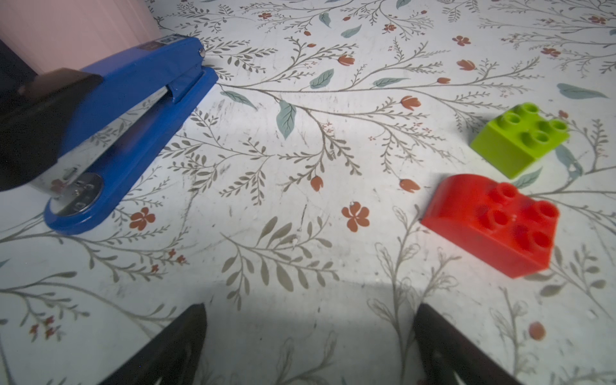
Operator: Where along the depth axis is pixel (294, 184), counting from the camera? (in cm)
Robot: ~13.9 centimeters
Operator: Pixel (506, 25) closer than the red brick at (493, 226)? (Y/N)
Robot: N
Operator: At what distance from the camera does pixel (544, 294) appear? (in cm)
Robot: ~10.2 centimeters
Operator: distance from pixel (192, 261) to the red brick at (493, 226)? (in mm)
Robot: ~149 millimeters
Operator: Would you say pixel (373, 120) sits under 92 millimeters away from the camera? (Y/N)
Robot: N
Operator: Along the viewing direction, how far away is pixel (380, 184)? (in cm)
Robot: ~13.6 centimeters
